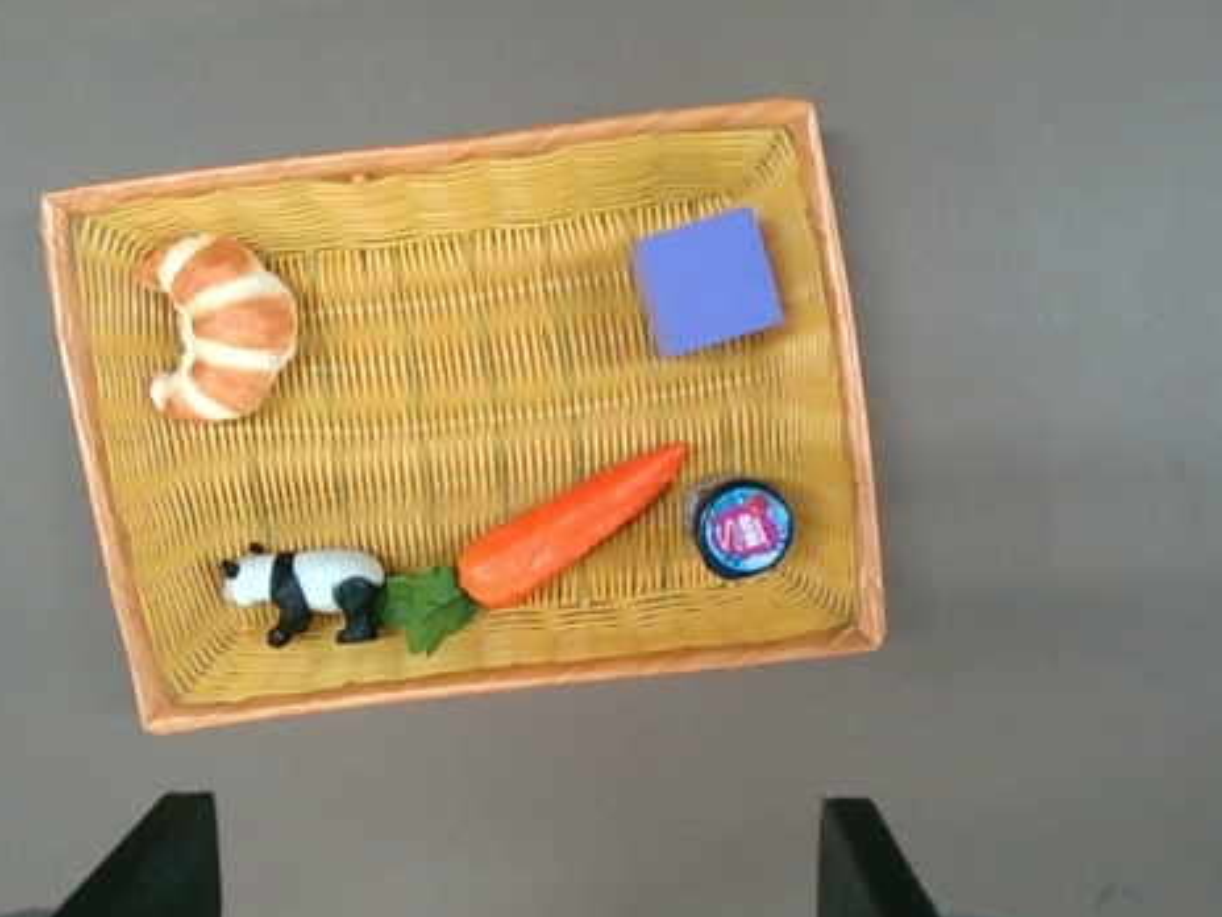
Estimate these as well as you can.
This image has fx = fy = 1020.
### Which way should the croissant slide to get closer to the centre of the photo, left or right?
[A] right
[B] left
A

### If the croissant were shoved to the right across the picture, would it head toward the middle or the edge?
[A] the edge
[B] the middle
B

